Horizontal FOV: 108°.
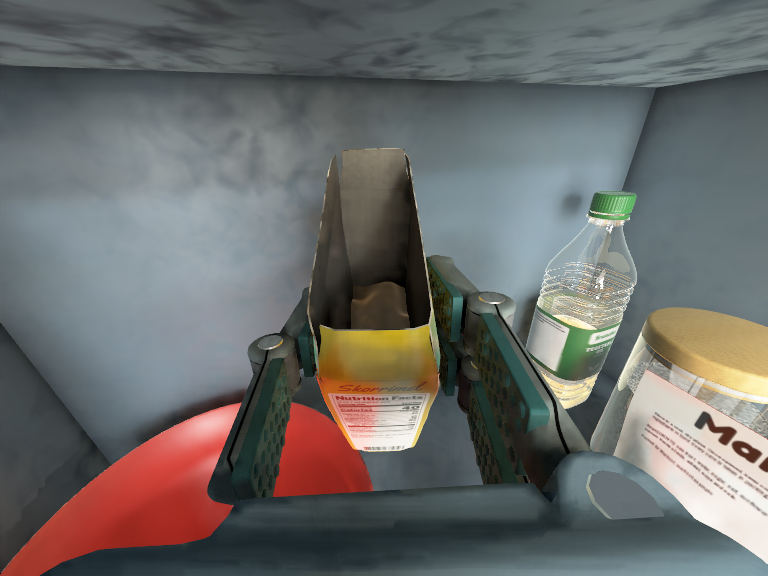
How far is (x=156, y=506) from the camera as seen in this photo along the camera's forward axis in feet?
0.811

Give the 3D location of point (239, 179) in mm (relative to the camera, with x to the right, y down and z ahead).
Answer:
(-116, -87, 226)

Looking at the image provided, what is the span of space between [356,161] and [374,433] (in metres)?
0.146

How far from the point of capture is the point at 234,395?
0.308m

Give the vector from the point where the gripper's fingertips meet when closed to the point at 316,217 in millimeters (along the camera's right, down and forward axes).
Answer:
(-59, -77, 128)

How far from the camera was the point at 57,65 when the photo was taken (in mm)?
166

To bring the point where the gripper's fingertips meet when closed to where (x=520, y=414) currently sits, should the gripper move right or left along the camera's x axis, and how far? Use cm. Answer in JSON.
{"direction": "right", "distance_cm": 2.8}

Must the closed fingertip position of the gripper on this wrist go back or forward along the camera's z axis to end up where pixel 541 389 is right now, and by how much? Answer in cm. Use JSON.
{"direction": "back", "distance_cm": 7.5}

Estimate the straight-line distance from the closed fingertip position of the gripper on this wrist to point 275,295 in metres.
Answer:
0.179

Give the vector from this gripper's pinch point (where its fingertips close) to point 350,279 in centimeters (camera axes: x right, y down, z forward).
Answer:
(-2.3, -1.9, 8.7)

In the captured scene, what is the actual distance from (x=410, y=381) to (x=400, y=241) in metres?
0.119

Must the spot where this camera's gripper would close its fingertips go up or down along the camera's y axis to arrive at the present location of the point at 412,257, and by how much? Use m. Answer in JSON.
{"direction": "up", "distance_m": 0.032}

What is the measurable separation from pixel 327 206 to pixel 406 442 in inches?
5.98

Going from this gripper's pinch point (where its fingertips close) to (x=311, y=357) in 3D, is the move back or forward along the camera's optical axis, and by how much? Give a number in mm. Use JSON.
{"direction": "back", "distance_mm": 27}

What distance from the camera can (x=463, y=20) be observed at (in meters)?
0.125

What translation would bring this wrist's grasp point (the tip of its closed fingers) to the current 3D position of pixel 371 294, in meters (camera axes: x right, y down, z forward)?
(-0.007, -0.007, 0.094)

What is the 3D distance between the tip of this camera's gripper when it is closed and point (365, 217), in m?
0.076

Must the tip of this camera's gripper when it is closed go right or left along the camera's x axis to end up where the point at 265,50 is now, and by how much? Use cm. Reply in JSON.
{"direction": "left", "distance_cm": 6.2}

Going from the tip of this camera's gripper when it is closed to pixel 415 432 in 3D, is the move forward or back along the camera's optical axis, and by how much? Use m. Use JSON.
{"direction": "forward", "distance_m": 0.028}

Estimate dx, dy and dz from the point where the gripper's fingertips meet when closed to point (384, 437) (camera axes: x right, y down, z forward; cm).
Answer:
(0.3, 7.4, 3.3)
